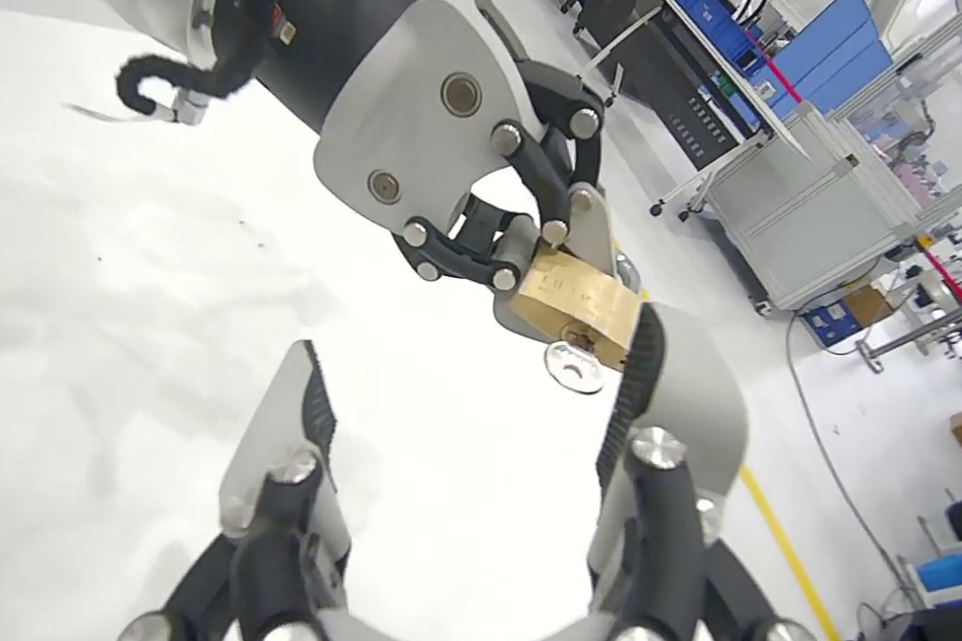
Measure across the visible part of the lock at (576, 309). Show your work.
True size ≈ 2.7 cm
Edge pixels: (563, 338), (595, 268)
Apparent size = √((595 - 563)² + (338 - 268)²) = 77 px
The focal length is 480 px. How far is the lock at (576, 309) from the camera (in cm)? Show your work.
Distance from the camera = focal length × true size / apparent size = 480 × 2.7 / 77 = 16.8 cm
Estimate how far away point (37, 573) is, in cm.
20.4
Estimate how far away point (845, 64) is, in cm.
584.2
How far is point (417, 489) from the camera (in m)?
0.32
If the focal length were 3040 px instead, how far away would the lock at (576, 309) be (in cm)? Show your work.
Distance from the camera = focal length × true size / apparent size = 3040 × 2.7 / 77 = 106.6 cm
